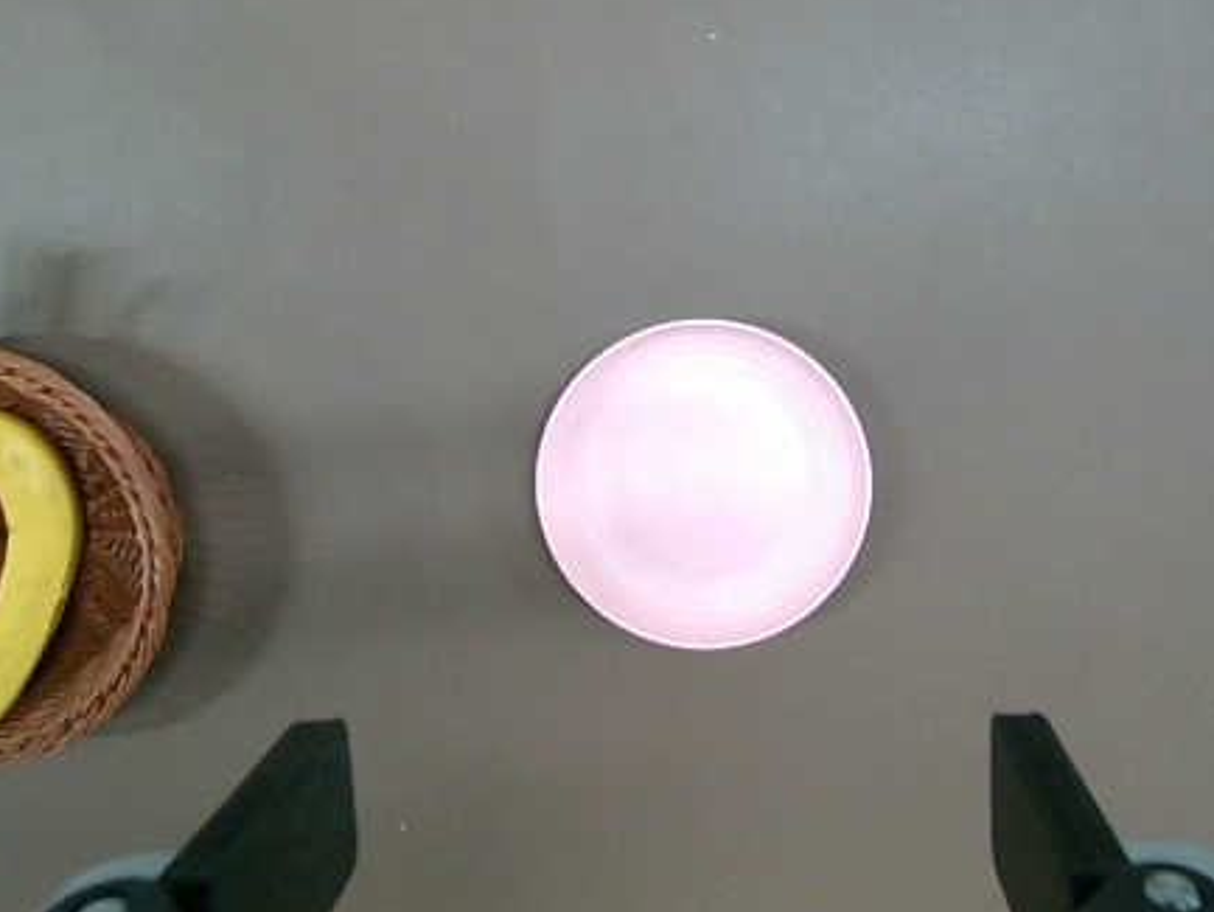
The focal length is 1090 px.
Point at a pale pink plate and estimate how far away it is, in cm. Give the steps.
Location: (705, 486)
Endpoints: (534, 485), (870, 485)
Span in the image = 870 - 534 = 336 px
Actual span ≈ 20.0 cm
Distance from the camera = focal length · actual span / span in the image = 1090 · 20.0 / 336 = 64.9 cm
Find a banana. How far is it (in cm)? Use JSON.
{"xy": [15, 565], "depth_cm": 60.6}
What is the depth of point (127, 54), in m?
0.648
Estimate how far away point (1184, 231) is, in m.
0.651
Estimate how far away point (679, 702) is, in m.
0.679
